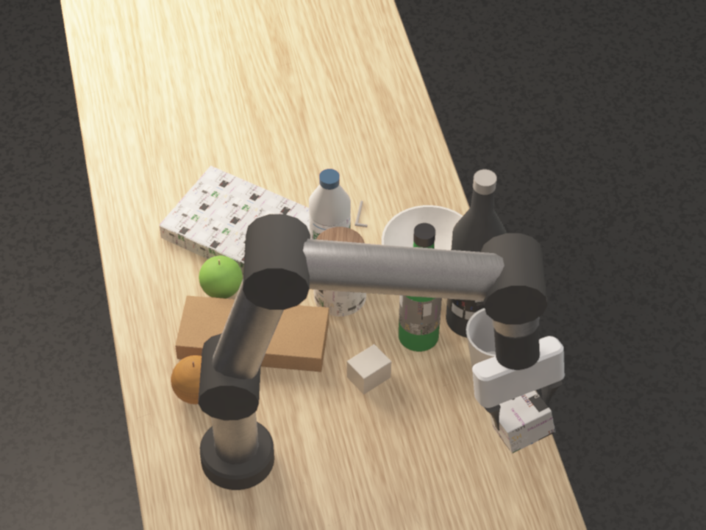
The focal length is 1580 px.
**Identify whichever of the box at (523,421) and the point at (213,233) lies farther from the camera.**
the point at (213,233)

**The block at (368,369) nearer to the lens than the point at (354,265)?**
nope

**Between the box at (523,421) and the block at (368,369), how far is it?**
0.9ft

